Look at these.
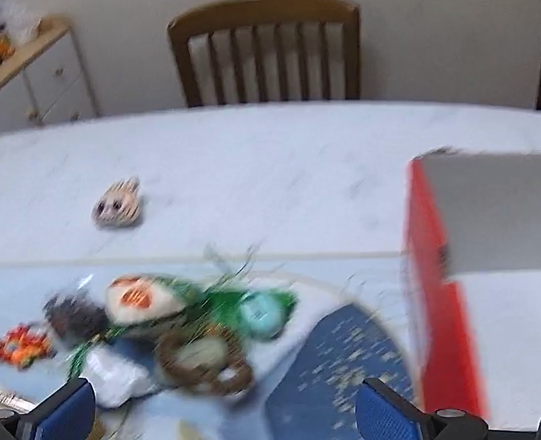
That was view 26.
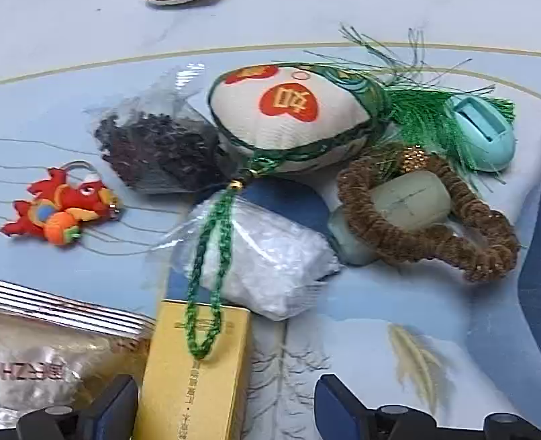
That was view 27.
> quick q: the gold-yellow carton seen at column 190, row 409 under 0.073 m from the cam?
no
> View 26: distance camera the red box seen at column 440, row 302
approx. 0.264 m
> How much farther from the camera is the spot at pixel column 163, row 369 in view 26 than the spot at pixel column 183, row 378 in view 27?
0.176 m
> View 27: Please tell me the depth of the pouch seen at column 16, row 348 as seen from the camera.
approx. 0.159 m
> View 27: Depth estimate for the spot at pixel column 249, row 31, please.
approx. 0.285 m
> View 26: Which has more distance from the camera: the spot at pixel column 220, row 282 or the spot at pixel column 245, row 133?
the spot at pixel column 245, row 133
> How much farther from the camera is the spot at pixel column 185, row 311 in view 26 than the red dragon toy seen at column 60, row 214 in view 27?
0.149 m
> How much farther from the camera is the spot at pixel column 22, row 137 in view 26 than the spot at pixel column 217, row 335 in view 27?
0.562 m
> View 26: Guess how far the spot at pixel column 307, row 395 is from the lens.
approx. 0.321 m
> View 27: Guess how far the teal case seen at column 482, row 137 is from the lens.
approx. 0.205 m
